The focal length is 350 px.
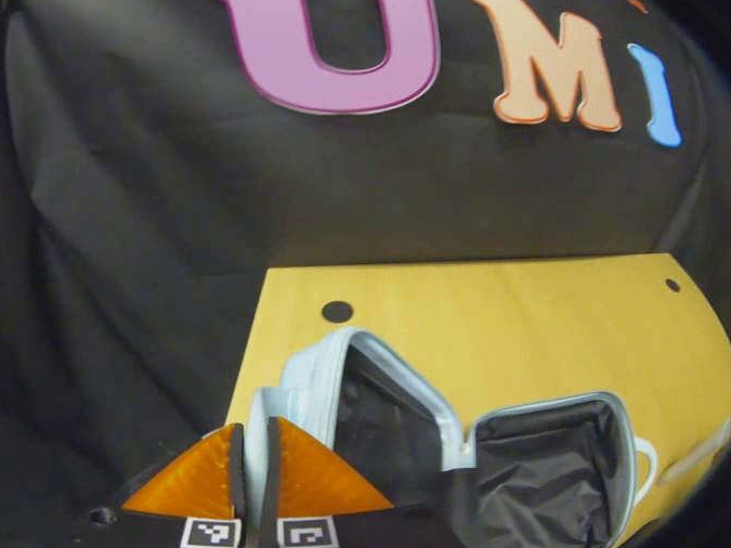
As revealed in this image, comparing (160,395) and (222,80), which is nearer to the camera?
(222,80)

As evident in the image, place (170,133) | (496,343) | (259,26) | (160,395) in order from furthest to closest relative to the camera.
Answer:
1. (160,395)
2. (496,343)
3. (170,133)
4. (259,26)

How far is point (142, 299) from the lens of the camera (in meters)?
0.604

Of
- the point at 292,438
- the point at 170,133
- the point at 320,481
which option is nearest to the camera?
the point at 320,481

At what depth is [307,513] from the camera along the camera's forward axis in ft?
0.231

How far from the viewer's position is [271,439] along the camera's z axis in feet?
0.363

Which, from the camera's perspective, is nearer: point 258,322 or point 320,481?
point 320,481

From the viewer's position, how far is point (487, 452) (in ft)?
1.122

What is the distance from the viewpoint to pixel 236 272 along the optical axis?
2.070 ft

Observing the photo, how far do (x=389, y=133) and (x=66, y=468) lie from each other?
0.965 metres

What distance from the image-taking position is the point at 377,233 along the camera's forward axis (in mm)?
612

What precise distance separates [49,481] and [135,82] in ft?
2.881

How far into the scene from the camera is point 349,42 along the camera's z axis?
14.70 inches

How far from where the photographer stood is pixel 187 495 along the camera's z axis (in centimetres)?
6.9

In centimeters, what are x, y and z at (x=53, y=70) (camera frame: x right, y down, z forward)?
(-43.6, -37.9, 27.7)

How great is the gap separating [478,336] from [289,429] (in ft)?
1.504

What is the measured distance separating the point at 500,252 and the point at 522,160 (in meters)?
0.219

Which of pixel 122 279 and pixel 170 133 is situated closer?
pixel 170 133

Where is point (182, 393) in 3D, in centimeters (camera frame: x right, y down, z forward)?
(-47.8, 37.8, 79.3)

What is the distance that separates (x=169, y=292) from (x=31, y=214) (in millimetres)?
336

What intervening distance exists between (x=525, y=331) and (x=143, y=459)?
936mm

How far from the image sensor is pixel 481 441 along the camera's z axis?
34.0cm

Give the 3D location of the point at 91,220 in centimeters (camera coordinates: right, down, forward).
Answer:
(-47.6, -11.7, 46.7)
